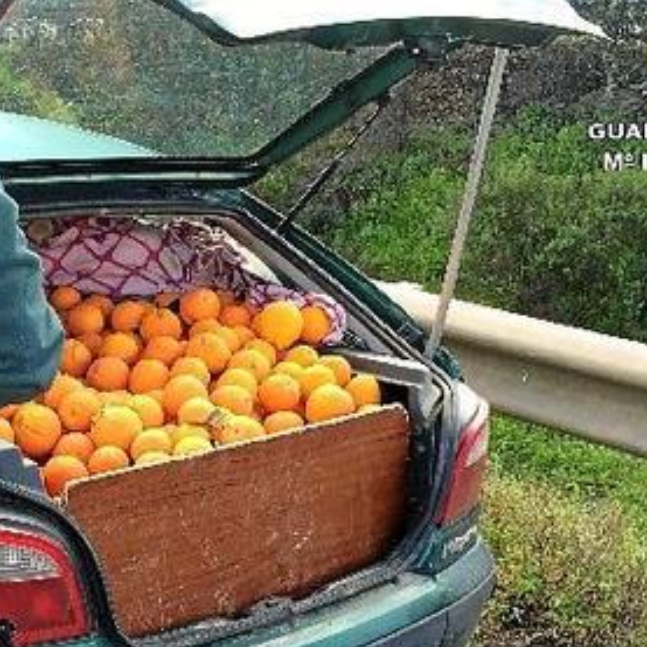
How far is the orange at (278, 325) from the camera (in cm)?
352.1
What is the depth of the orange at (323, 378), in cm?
329.1
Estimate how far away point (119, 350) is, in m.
3.484
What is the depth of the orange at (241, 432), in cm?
305.5
